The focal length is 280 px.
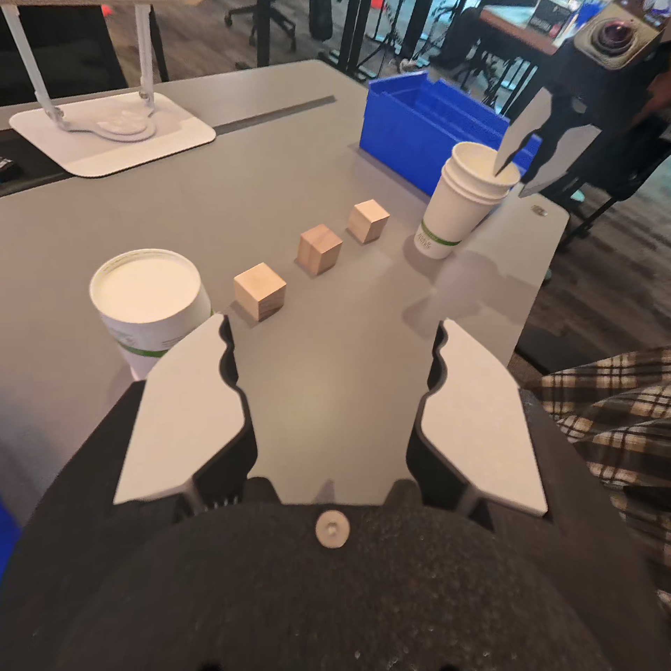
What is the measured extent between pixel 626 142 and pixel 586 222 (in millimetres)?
385

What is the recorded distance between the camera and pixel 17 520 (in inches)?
7.61

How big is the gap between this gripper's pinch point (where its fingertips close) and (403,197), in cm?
46.1

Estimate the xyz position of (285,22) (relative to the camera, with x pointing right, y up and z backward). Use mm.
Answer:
(-482, 3014, -2708)

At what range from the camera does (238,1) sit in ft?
9.94

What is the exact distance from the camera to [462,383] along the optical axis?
0.283 ft

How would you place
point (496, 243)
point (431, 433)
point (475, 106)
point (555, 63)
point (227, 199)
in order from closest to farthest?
point (431, 433), point (555, 63), point (227, 199), point (496, 243), point (475, 106)

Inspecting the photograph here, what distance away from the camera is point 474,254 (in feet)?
1.56

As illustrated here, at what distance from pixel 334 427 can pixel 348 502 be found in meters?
0.06

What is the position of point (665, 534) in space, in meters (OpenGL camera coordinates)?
(0.275, -0.167, -0.235)

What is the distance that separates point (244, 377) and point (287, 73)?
76.5cm

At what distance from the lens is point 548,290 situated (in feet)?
5.64

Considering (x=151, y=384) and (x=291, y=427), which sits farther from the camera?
(x=291, y=427)

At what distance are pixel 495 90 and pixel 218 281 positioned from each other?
3006 millimetres

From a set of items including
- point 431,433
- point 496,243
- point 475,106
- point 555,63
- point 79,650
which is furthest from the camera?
point 475,106

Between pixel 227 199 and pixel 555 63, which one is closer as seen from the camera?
pixel 555 63

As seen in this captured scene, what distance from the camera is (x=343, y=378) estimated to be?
0.30 meters

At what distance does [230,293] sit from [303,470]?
207 millimetres

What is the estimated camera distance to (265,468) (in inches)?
9.63

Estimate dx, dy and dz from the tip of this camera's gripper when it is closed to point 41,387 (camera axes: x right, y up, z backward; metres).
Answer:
(-0.246, -0.054, -0.093)

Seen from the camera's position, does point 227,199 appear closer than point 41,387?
No

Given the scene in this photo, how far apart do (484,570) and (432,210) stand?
424 millimetres

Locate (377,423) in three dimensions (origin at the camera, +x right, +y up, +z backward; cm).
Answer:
(4.3, -9.0, -28.8)

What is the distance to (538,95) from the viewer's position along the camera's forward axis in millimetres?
280

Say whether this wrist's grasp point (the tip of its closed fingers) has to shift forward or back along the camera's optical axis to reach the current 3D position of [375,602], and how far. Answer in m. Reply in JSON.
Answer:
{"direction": "back", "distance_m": 0.102}

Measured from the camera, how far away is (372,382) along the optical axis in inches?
12.21

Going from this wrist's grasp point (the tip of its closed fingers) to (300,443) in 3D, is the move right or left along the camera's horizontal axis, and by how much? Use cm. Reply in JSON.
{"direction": "left", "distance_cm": 3.2}
